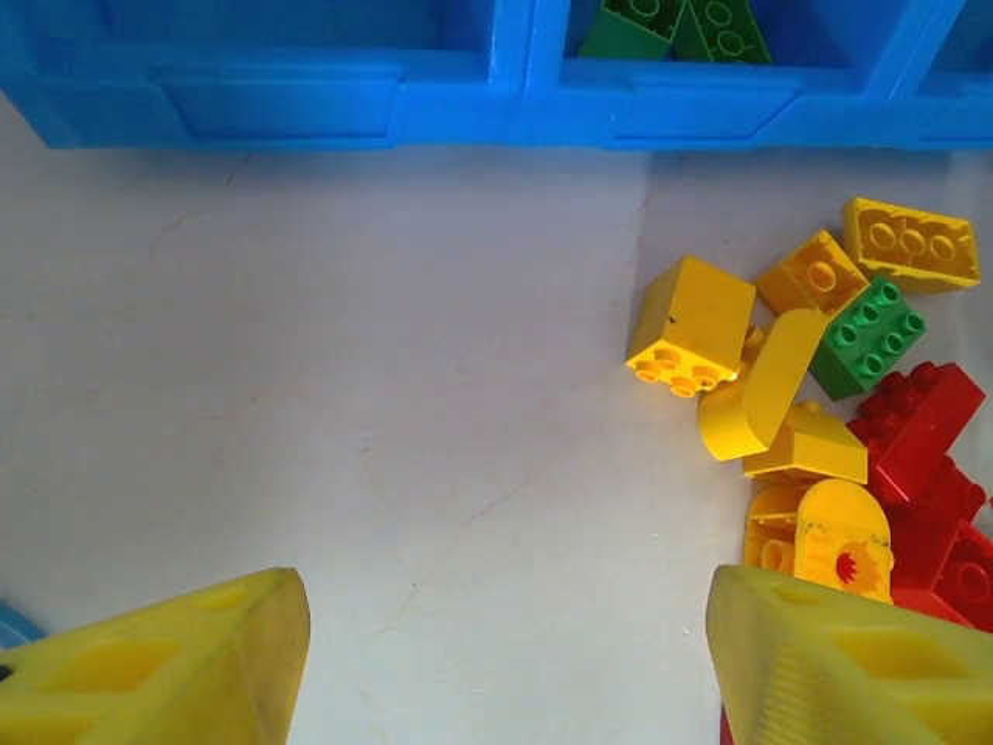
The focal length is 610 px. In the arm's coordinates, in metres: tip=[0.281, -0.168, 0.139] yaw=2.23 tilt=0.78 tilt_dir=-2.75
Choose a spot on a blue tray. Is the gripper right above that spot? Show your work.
Blue tray: pixel (101, 73)
Going straight down, the gripper lands at: (417, 579)
Gap right in the image ≈ -0.099 m
Gap up in the image ≈ 0.137 m
Image right, in the arm's axes = (cos(yaw), sin(yaw)) = (cos(2.23), sin(2.23)) = (-0.612, 0.790)
Image up, in the arm's axes = (-sin(yaw), cos(yaw)) = (-0.790, -0.612)
Move = gap right * image right + gap up * image up = -0.099 * (-0.612, 0.790) + 0.137 * (-0.790, -0.612) = (-0.048, -0.162) m
New position = tip + move = (0.281, -0.168) + (-0.048, -0.162) = (0.233, -0.330) m
Length of the move = sqrt((-0.048)^2 + (-0.162)^2) = 0.169 m
Lined up (within 0.02 m)? 0.169 >= 0.02, so no
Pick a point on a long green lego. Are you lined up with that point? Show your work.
Long green lego: pixel (632, 30)
Going straight down, the gripper lands at: (417, 579)
Gap right in the image ≈ 0.073 m
Gap up in the image ≈ 0.202 m
Image right, in the arm's axes = (cos(yaw), sin(yaw)) = (cos(2.23), sin(2.23)) = (-0.612, 0.790)
Image up, in the arm's axes = (-sin(yaw), cos(yaw)) = (-0.790, -0.612)
Move = gap right * image right + gap up * image up = 0.073 * (-0.612, 0.790) + 0.202 * (-0.790, -0.612) = (-0.204, -0.066) m
New position = tip + move = (0.281, -0.168) + (-0.204, -0.066) = (0.077, -0.234) m
Length of the move = sqrt((-0.204)^2 + (-0.066)^2) = 0.214 m
Lined up (within 0.02 m)? 0.214 >= 0.02, so no
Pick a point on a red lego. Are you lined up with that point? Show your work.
Red lego: pixel (908, 426)
Going straight down, the gripper lands at: (417, 579)
Gap right in the image ≈ 0.183 m
Gap up in the image ≈ 0.052 m
Image right, in the arm's axes = (cos(yaw), sin(yaw)) = (cos(2.23), sin(2.23)) = (-0.612, 0.790)
Image up, in the arm's axes = (-sin(yaw), cos(yaw)) = (-0.790, -0.612)
Move = gap right * image right + gap up * image up = 0.183 * (-0.612, 0.790) + 0.052 * (-0.790, -0.612) = (-0.153, 0.113) m
New position = tip + move = (0.281, -0.168) + (-0.153, 0.113) = (0.128, -0.055) m
Length of the move = sqrt((-0.153)^2 + 0.113^2) = 0.190 m
Lined up (within 0.02 m)? 0.190 >= 0.02, so no
